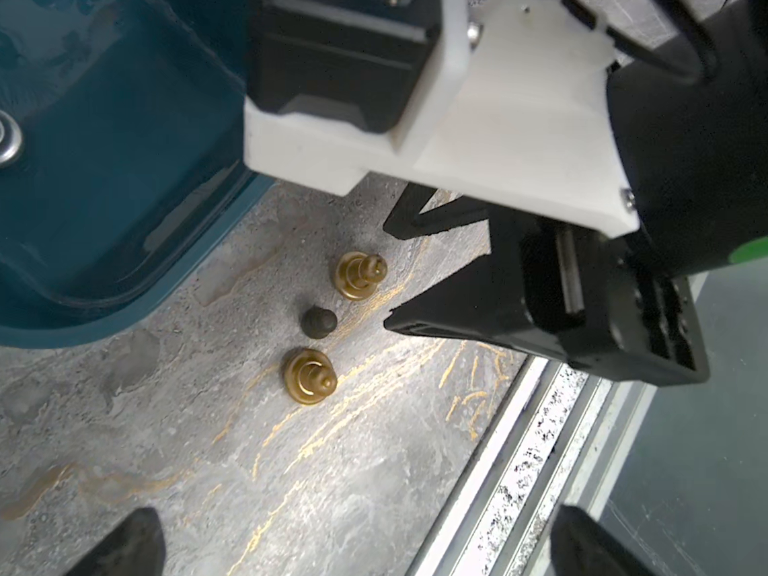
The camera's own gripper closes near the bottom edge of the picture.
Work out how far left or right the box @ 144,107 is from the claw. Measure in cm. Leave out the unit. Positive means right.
-10.5
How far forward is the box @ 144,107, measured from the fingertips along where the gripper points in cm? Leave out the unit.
16.7
